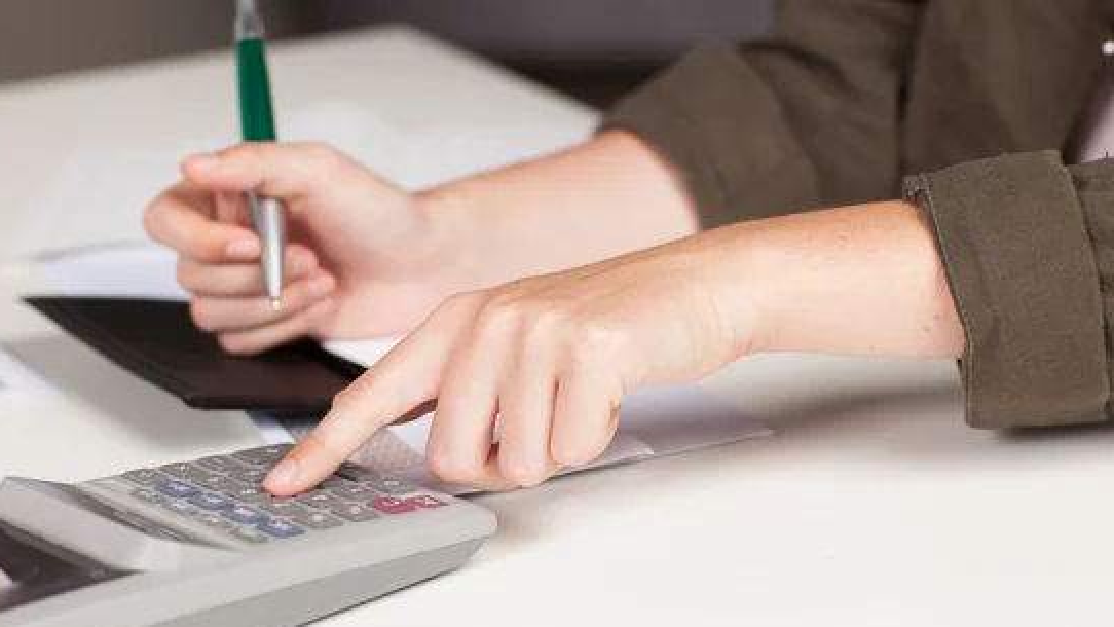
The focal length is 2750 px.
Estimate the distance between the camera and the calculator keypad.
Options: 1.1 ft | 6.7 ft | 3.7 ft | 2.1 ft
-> 3.7 ft
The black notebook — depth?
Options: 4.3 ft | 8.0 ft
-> 4.3 ft
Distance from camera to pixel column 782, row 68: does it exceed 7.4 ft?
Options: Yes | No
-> No
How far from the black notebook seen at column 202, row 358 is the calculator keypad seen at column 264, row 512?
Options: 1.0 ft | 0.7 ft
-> 0.7 ft
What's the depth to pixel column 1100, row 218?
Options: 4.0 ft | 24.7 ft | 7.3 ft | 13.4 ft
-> 4.0 ft
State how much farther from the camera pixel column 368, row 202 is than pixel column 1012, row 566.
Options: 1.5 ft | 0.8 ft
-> 0.8 ft
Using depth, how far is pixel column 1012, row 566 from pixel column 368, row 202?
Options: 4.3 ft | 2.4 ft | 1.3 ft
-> 1.3 ft
